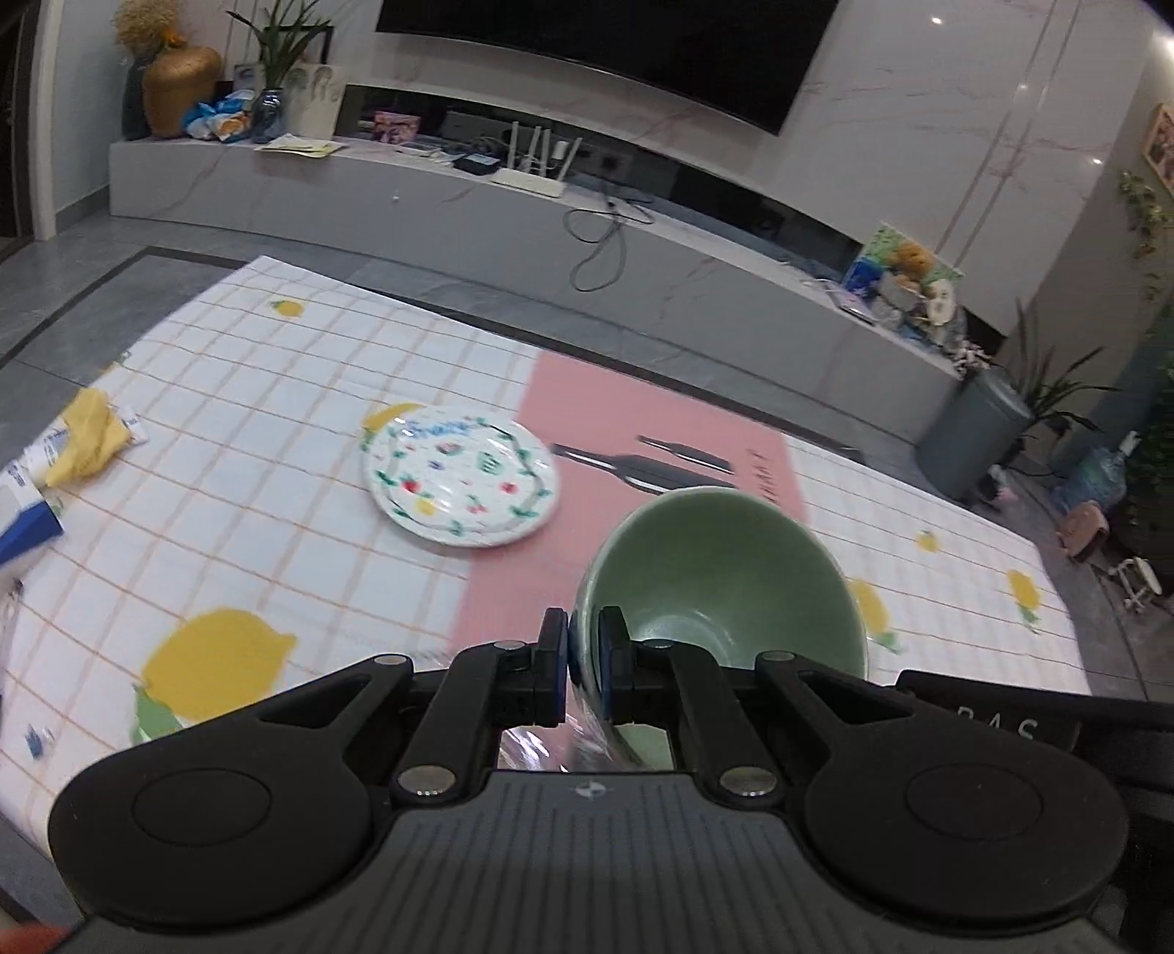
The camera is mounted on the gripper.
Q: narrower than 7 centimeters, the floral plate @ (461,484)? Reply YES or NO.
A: NO
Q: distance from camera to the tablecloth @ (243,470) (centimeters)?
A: The camera is 35.6 centimeters from the tablecloth @ (243,470).
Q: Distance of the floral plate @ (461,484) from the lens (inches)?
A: Maybe 16.1 inches.
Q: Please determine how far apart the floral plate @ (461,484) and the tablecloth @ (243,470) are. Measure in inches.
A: That's roughly 6.8 inches.
